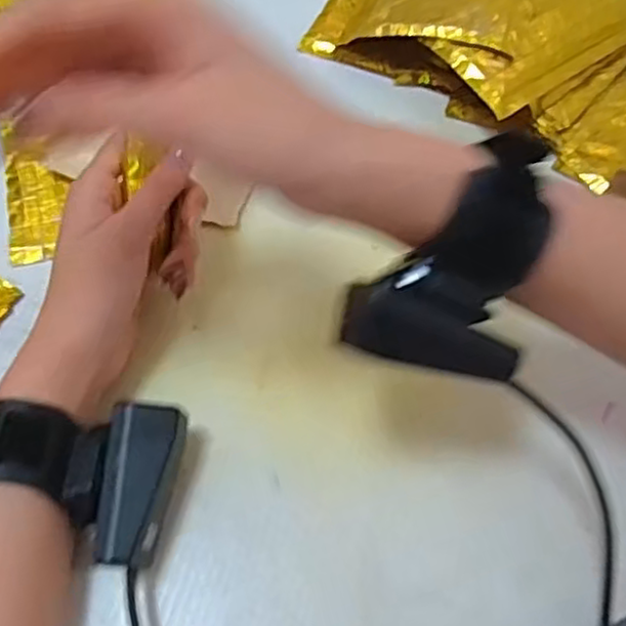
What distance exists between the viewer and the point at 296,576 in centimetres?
34.6

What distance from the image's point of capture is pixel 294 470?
1.197 ft

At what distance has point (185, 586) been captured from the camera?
13.40 inches

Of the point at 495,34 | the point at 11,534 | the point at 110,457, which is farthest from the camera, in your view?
the point at 495,34

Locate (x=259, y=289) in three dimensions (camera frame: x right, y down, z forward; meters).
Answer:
(-0.029, -0.013, 0.396)

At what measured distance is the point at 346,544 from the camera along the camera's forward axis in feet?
1.156

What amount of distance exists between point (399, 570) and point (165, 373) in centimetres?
15.3

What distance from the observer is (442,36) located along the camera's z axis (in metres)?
0.442

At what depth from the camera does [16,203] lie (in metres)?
0.436

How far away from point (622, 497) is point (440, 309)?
173mm

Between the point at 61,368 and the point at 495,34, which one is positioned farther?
the point at 495,34

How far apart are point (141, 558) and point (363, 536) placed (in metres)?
0.103

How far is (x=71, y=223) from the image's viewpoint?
35.4cm

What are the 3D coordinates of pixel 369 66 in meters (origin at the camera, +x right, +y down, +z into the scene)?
(0.040, -0.174, 0.493)

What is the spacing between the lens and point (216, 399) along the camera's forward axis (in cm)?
37.7

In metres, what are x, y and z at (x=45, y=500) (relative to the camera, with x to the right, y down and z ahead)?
(-0.112, 0.078, 0.310)

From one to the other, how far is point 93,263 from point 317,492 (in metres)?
0.155

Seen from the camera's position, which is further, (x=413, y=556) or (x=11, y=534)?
(x=413, y=556)

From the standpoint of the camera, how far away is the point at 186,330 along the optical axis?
0.399 meters

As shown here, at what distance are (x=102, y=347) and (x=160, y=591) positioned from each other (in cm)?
11.4

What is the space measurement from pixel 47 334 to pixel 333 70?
0.274 meters

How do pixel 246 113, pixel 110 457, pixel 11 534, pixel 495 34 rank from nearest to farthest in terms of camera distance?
pixel 246 113
pixel 11 534
pixel 110 457
pixel 495 34

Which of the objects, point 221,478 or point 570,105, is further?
point 570,105
